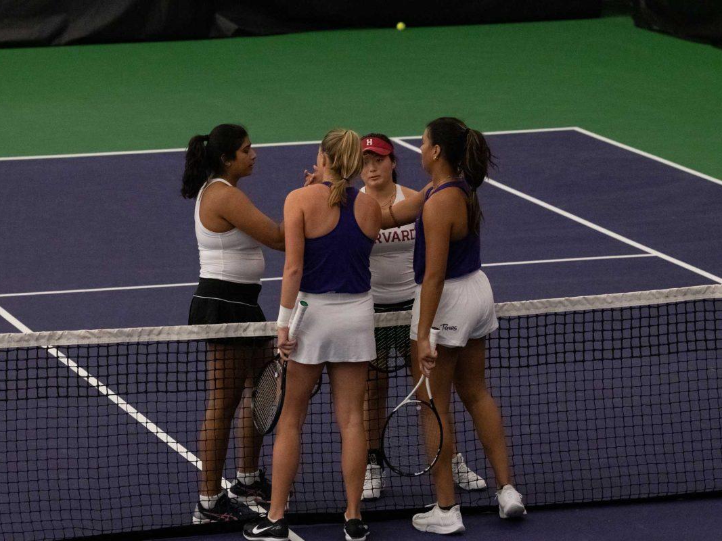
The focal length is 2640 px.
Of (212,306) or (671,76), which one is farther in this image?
(671,76)

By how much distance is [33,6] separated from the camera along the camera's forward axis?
139 ft

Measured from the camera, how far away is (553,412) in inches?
640

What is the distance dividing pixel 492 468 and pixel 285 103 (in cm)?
2205

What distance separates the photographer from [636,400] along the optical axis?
54.5 ft

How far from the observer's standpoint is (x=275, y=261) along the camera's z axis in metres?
23.1

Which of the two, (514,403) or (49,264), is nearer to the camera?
(514,403)

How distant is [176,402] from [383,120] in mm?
17986

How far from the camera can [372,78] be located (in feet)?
127

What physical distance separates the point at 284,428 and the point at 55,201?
1424 cm

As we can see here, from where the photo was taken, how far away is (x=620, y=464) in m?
14.9

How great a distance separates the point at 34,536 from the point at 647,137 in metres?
19.6

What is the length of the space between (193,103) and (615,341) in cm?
1743

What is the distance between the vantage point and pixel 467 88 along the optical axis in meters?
37.5

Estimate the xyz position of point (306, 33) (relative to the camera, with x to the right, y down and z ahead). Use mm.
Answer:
(-940, -4068, 45248)

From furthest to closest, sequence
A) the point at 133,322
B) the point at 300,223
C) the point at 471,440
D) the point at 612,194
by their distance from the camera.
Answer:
the point at 612,194 → the point at 133,322 → the point at 471,440 → the point at 300,223

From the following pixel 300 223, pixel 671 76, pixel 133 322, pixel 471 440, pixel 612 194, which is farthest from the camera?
pixel 671 76

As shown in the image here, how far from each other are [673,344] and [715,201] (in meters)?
8.41

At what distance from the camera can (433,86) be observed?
37753 mm

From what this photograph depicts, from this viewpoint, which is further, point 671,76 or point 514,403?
point 671,76

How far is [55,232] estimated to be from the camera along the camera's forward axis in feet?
81.1

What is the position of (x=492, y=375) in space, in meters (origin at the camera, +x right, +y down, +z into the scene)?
(0.87, 0.70, 17.58)

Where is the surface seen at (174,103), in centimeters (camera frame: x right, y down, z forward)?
(-253, -227, 3584)
